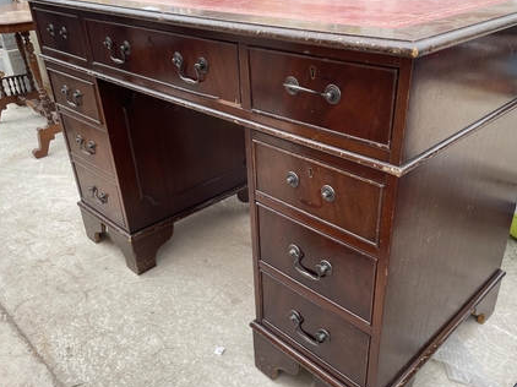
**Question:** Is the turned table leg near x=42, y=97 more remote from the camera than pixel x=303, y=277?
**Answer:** Yes.

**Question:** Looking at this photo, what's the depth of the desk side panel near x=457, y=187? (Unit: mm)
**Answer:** It's about 1265 millimetres away.

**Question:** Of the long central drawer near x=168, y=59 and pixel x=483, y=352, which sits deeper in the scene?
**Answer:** That's pixel x=483, y=352.

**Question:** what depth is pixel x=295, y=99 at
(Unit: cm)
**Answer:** Maybe 114.0 centimetres.

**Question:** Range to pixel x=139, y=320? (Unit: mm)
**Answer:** Estimated at 1744 millimetres.

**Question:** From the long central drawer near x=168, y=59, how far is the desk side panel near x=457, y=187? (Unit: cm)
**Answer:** Roughly 62.7 centimetres in a straight line.

